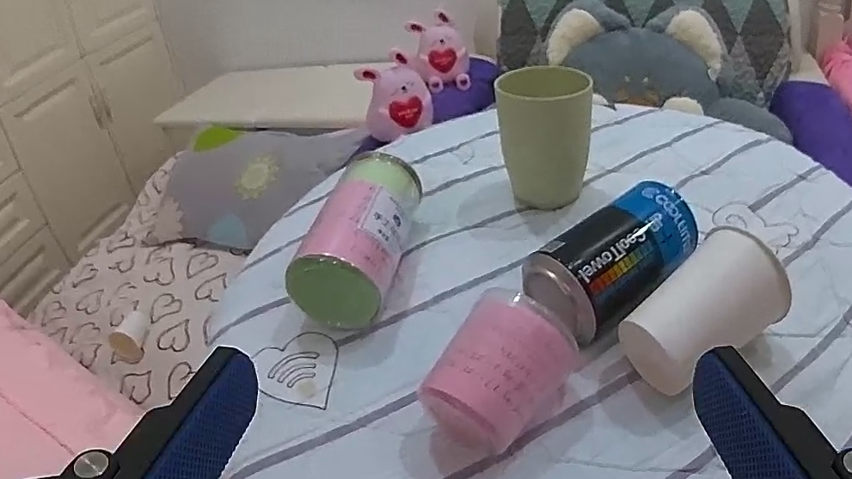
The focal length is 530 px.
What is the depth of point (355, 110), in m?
1.300
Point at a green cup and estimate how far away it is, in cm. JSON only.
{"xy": [542, 137], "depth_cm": 40.8}
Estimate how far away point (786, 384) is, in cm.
26.0
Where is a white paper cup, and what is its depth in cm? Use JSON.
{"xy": [705, 310], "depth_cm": 26.0}
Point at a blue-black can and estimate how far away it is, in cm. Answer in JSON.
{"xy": [610, 263], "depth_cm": 30.1}
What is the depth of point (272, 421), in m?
0.284
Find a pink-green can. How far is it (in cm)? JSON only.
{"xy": [352, 250], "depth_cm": 32.8}
